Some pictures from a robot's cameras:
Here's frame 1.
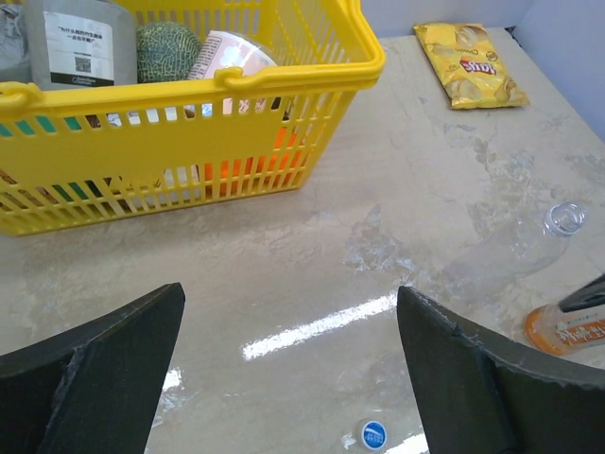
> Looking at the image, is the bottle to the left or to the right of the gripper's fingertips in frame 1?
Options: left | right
right
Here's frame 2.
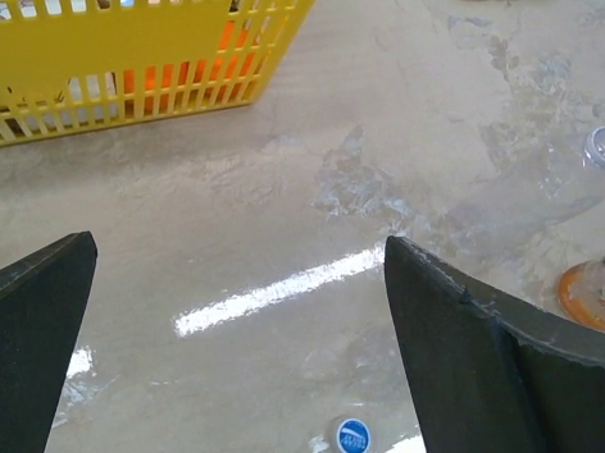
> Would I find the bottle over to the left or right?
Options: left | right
right
